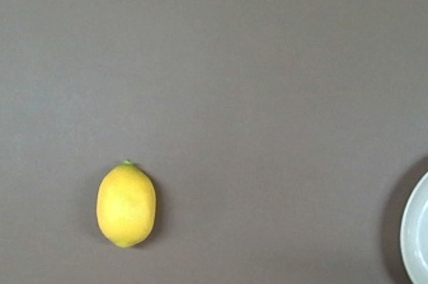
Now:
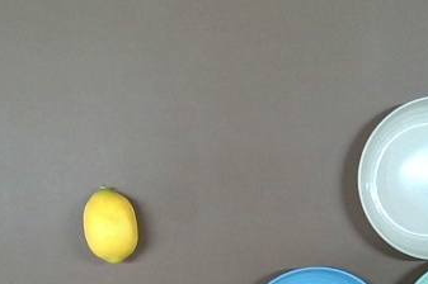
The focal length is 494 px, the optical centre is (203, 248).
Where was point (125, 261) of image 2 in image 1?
[133, 247]
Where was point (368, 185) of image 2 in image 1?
[412, 223]
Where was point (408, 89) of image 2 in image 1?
out of view
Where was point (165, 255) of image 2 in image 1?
[178, 249]
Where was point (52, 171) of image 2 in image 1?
[75, 131]
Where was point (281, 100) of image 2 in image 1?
[340, 110]
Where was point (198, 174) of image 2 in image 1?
[233, 170]
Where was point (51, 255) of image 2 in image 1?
[54, 222]
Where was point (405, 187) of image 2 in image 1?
out of view
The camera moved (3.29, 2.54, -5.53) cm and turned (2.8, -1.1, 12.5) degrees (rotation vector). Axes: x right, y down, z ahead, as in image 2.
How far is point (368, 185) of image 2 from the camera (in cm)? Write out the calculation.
In image 1: (412, 223)
Lens distortion: small
Corrected for the turn = (412, 223) rotated by (-2.8, 1.1, -12.5) degrees = (415, 201)
Parallax in x = 415 - 368 = 47 px
Pixels from centre = 415 - 203 = 212 px
Depth = (focal length * move right - pixels from centre * move ahead) / parallax = (494 * 3.29 - 212 * (-5.53)) / 47 = (1625.26 - (-1172.36)) / 47 = 2797.62 / 47 = 59.5 cm
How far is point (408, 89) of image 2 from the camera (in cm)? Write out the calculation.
In image 1: out of view, so can't triangulate
Estimated depth: about 60.8 cm
